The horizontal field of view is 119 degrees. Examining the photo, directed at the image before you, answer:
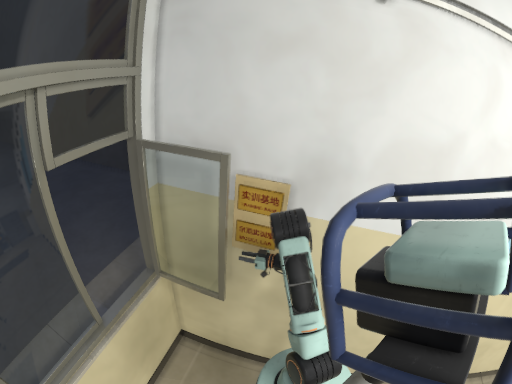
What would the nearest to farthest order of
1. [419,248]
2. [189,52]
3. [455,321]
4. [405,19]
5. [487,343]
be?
[455,321] → [419,248] → [405,19] → [189,52] → [487,343]

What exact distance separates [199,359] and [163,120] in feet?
6.212

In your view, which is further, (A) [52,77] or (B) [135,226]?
(B) [135,226]

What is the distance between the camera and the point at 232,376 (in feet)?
5.353

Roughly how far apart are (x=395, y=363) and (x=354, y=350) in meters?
1.679

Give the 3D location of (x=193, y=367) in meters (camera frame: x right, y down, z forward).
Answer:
(-0.524, 1.472, 1.660)

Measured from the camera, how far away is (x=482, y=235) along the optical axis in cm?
17.1

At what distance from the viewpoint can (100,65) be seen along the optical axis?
716 mm

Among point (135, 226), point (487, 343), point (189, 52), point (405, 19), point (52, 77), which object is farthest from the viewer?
point (135, 226)

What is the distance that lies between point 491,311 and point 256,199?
1813 millimetres

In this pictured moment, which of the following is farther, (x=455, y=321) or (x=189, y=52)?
(x=189, y=52)

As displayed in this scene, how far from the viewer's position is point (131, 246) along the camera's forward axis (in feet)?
9.651

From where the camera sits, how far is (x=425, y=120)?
78.8 centimetres

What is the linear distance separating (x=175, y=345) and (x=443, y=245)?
2.245 metres

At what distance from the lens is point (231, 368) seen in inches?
66.96

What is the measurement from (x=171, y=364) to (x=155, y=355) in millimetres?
284

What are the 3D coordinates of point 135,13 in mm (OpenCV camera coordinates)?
(-515, -763, 772)

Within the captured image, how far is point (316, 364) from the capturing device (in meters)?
0.510

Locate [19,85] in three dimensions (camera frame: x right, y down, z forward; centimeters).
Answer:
(-66.9, -30.1, 41.9)

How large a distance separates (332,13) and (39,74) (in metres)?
1.021

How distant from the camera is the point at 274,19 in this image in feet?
2.612

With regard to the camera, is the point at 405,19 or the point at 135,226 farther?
the point at 135,226

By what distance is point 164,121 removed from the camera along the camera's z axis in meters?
1.109
